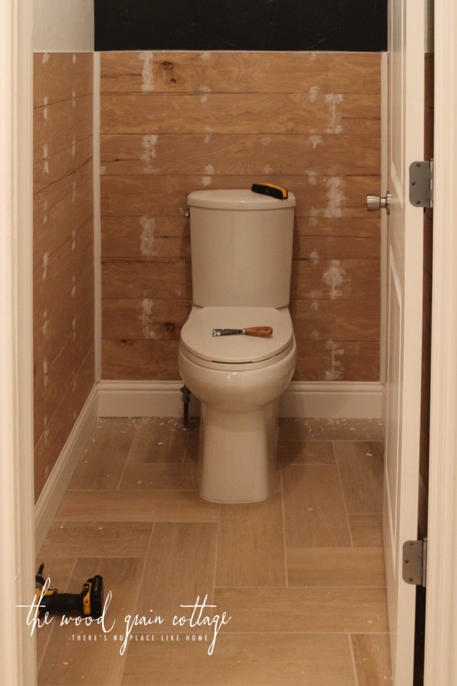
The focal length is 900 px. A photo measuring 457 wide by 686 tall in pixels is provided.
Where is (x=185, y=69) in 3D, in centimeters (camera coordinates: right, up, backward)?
(-16, 101, -329)

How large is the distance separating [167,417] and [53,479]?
35.4 inches

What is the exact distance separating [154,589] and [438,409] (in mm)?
1065

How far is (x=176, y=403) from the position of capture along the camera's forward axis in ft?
11.7

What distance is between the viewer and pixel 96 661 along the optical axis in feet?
6.63

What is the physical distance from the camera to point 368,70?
3.27 meters

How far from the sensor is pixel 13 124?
1476mm

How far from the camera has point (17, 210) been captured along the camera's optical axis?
4.93 ft

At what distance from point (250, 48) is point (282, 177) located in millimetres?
478

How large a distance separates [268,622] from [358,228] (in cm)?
171

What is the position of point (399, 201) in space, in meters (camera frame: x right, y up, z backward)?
(0.34, 0.28, -1.79)

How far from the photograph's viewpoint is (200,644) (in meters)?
2.09

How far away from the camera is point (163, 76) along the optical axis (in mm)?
3297

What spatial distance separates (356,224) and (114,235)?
36.3 inches

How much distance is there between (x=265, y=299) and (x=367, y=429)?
2.19 feet

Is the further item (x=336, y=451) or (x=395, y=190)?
(x=336, y=451)

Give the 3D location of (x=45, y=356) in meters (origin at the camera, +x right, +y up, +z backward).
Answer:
(-0.53, -0.04, -2.61)

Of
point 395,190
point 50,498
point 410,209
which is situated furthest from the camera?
point 50,498

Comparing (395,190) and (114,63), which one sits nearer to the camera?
(395,190)

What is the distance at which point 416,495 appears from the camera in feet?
5.58

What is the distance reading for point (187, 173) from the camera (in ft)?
11.1

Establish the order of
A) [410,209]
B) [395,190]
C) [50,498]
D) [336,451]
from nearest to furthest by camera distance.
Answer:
1. [410,209]
2. [395,190]
3. [50,498]
4. [336,451]

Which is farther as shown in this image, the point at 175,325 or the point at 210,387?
the point at 175,325
